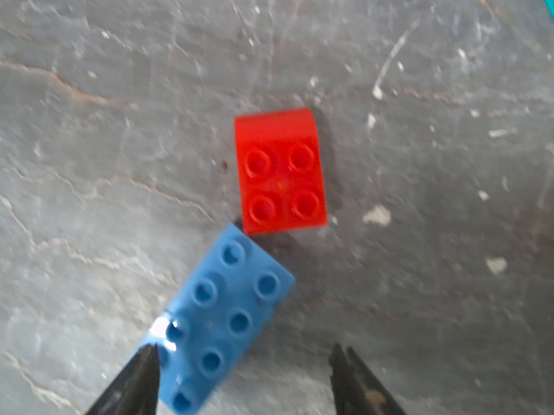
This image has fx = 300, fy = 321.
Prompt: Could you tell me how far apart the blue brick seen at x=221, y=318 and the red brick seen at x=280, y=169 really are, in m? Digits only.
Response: 0.054

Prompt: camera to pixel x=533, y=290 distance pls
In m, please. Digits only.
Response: 0.137

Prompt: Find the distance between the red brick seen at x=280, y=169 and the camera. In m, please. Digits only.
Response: 0.113

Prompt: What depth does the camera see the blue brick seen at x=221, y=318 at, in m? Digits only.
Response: 0.109

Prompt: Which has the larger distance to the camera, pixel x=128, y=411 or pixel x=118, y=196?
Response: pixel x=118, y=196

